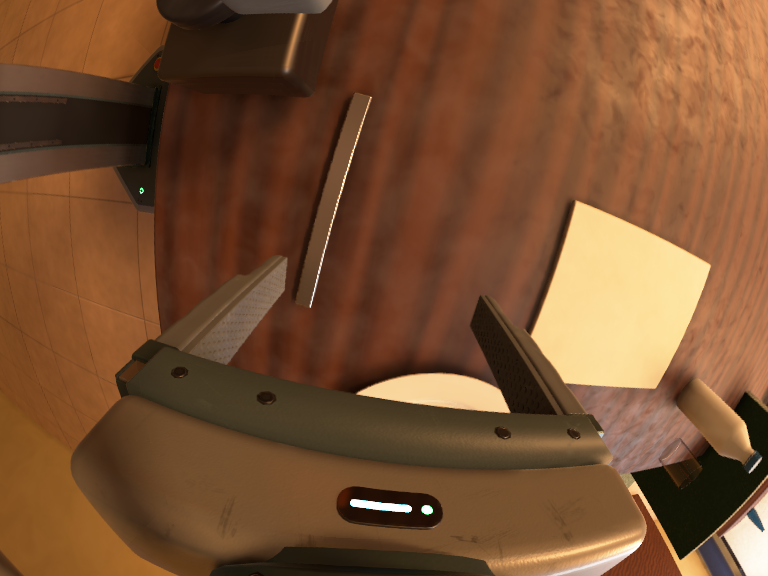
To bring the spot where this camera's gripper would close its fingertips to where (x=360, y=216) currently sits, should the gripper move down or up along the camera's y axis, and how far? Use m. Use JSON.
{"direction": "up", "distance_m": 0.072}

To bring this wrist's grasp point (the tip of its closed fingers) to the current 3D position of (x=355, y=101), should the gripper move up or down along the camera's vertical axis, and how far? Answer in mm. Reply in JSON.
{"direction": "up", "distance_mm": 172}

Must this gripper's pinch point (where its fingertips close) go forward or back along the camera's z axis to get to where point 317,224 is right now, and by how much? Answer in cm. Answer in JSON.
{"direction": "forward", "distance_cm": 8.9}

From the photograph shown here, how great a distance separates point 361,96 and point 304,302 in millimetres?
212

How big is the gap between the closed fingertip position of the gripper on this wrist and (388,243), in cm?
11.3

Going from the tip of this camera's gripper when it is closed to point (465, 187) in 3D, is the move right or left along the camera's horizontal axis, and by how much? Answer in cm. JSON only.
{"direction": "right", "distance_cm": 8.0}

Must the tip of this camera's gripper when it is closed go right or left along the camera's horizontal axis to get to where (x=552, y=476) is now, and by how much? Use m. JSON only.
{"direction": "right", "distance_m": 0.040}

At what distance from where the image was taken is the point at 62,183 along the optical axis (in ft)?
3.174

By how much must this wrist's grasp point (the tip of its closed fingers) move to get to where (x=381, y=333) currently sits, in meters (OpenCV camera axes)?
(-0.001, 0.047, 0.138)

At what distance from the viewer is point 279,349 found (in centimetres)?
35.7

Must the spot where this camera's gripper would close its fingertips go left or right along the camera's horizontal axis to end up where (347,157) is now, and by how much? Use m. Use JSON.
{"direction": "left", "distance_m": 0.032}

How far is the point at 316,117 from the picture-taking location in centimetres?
26.8

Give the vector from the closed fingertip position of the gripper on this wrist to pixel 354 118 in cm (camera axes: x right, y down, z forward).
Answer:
(-2.5, -15.7, 5.4)

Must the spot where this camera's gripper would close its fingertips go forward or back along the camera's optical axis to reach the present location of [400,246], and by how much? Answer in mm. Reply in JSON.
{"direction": "forward", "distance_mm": 104}

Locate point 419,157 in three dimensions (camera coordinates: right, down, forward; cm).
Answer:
(3.3, -12.2, 28.1)

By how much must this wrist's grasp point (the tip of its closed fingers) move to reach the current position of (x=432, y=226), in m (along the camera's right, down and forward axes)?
(0.049, -0.063, 0.096)

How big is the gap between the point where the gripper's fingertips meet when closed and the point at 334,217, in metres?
0.121

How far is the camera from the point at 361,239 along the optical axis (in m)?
0.310
